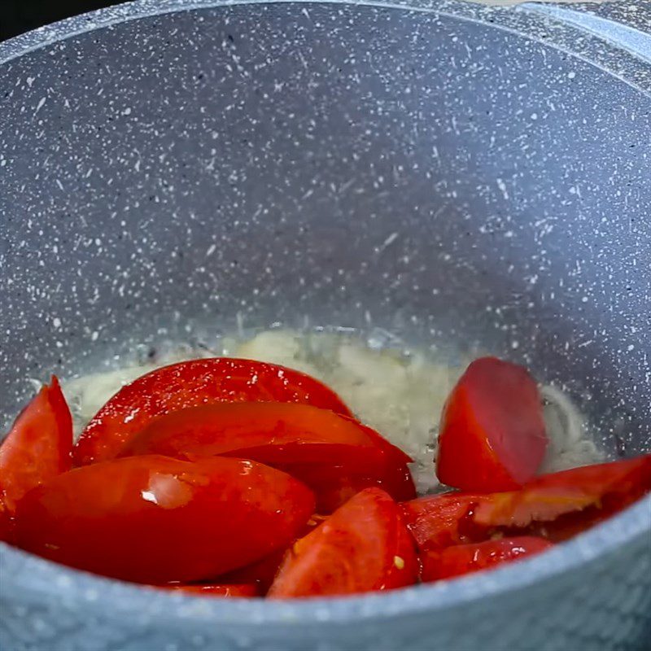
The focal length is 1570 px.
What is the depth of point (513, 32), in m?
0.42
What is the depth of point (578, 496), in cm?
36.1
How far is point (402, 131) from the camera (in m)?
0.45
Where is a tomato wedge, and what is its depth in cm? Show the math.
Pixel: (163, 516)
Edge pixels: (16, 523), (312, 511)
Apparent size = √((312 − 16)² + (523 − 511)²) = 296 px
Physical size ≈ 6.5 cm
Distance from the camera = focal length × physical size ÷ apparent size = 1570 × 6.5 ÷ 296 = 34.5 cm
